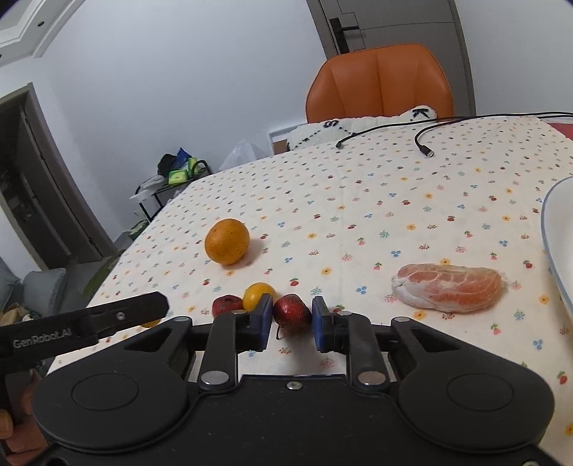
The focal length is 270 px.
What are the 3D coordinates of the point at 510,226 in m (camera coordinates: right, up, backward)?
(0.178, 0.008, -0.168)

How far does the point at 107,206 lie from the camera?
225.2cm

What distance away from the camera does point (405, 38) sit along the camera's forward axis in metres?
1.148

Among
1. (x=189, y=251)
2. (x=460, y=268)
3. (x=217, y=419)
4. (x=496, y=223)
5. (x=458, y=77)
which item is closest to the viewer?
(x=217, y=419)

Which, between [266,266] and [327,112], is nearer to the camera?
[266,266]

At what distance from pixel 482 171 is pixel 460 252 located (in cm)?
13.9

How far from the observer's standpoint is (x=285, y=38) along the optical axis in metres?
1.272

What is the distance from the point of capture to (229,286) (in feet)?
0.735

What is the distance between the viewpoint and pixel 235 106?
5.167 ft

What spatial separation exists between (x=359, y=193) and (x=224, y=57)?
1.620 m

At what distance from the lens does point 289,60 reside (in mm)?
1358

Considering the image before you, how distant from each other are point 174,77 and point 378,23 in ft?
4.452

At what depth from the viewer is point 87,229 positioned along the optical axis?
223.8 centimetres

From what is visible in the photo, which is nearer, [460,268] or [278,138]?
[460,268]

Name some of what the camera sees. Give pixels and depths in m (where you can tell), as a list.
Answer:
- peeled pomelo segment [447,286]: 0.129 m
- darker red fruit [226,304]
- small yellow-orange fruit [257,295]

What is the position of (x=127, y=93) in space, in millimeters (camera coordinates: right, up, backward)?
(-1286, 1097, -1541)

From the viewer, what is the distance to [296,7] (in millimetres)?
1136

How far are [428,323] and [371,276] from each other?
0.056 meters
